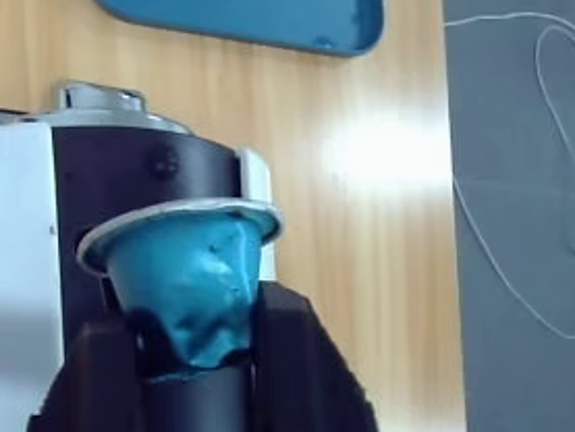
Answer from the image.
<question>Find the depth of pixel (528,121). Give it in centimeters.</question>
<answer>196.3 centimeters</answer>
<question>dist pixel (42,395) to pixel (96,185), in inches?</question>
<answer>1.9 inches</answer>
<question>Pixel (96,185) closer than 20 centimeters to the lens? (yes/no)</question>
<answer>Yes</answer>
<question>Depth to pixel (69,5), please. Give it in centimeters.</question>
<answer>37.9 centimeters</answer>
